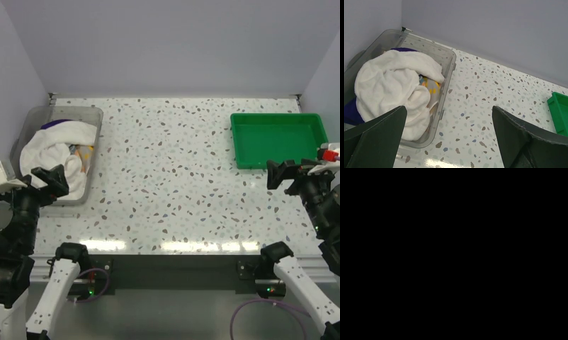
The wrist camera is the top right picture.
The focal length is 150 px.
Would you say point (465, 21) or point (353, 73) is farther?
point (465, 21)

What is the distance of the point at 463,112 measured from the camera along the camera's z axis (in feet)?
1.891

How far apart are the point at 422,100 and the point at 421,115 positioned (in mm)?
49

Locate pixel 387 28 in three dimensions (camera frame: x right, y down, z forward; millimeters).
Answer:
(-295, -237, 630)

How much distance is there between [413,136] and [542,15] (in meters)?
0.705

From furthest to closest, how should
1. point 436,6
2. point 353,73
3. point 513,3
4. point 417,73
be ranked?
point 436,6 > point 513,3 > point 417,73 > point 353,73

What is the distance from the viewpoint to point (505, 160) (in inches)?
4.26

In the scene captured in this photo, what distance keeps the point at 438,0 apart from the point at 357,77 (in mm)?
470

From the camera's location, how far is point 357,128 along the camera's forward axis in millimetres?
89

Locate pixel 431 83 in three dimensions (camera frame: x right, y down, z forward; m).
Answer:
(-0.090, -0.002, 0.544)

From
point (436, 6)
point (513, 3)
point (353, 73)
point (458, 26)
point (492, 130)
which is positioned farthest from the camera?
point (458, 26)

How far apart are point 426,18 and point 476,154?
0.647 m

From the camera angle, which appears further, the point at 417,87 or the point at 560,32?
the point at 560,32

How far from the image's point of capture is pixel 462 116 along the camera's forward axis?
564mm

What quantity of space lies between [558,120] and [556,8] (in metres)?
0.484

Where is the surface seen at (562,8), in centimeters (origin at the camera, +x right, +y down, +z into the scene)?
(43.9, -31.3, 60.5)

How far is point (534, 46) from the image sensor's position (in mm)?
757

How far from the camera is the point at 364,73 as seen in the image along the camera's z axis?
0.453 meters

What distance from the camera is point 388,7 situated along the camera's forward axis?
1.886 ft

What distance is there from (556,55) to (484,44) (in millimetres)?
387

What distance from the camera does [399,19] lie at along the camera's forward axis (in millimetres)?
721

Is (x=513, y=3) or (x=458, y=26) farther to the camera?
(x=458, y=26)

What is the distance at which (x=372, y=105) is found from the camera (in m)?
0.425
